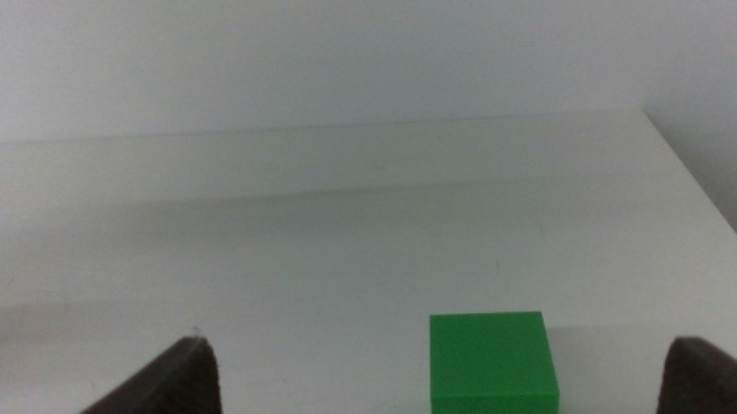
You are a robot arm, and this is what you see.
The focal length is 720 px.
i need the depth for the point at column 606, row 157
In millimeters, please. 574 mm
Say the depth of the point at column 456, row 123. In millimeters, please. 638 mm
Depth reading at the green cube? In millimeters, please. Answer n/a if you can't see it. 285 mm
